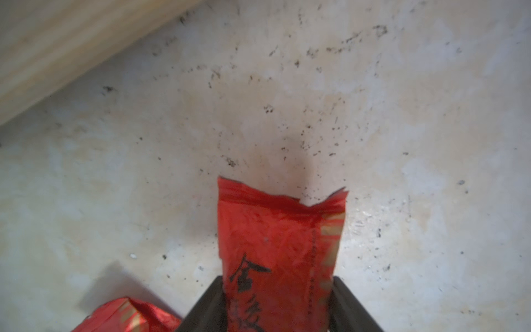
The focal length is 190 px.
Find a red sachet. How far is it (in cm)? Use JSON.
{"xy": [279, 236], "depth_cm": 7.0}
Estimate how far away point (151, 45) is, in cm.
8.6
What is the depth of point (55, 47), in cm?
6.8
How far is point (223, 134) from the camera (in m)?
0.095
